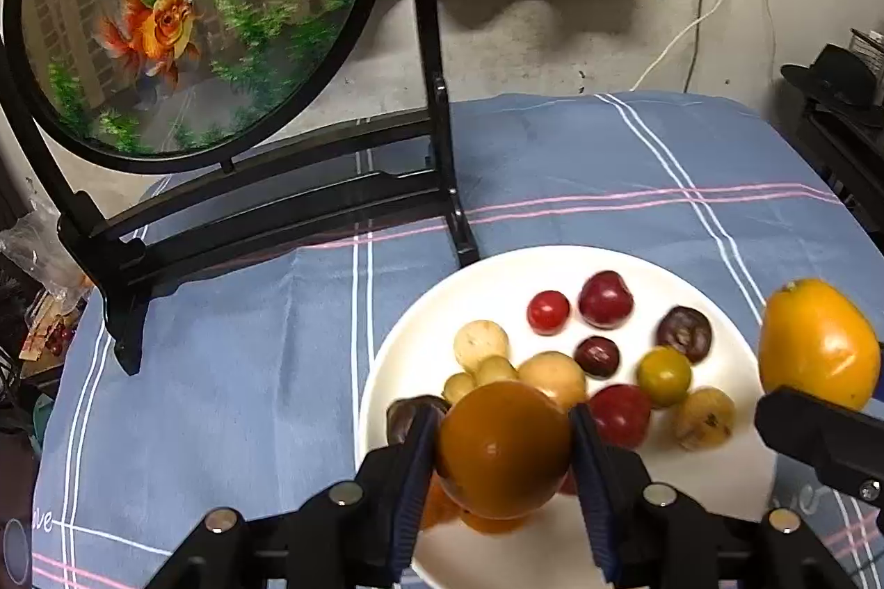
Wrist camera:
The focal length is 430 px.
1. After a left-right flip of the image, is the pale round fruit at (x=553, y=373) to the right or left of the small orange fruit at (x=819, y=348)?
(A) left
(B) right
(B) right
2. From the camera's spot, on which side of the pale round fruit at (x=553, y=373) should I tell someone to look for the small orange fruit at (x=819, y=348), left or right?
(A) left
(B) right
(B) right
